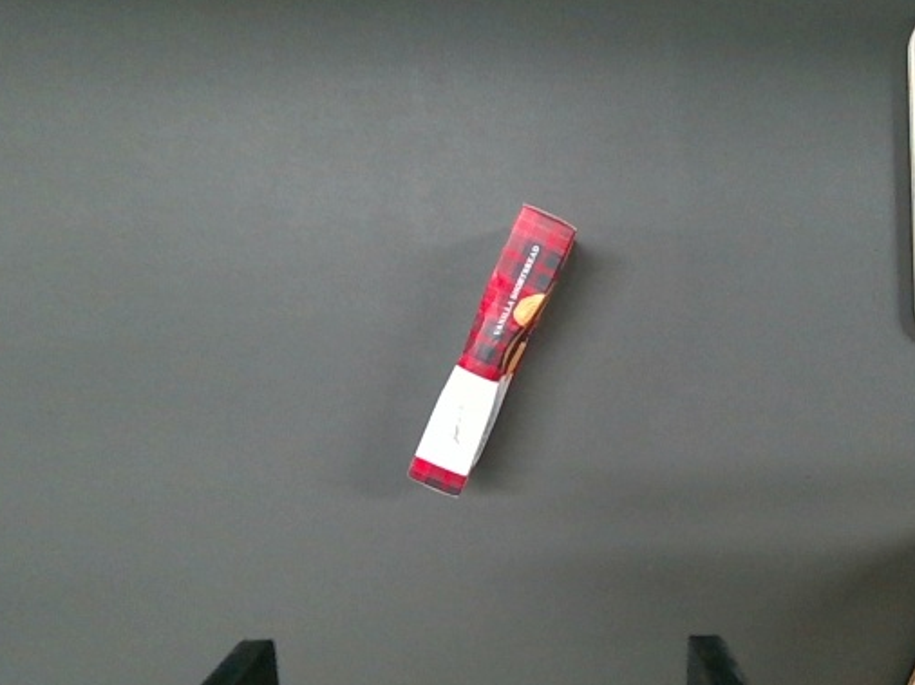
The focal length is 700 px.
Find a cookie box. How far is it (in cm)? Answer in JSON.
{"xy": [494, 344], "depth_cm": 48.8}
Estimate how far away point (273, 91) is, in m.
0.564
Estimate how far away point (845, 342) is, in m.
0.584
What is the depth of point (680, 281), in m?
0.580
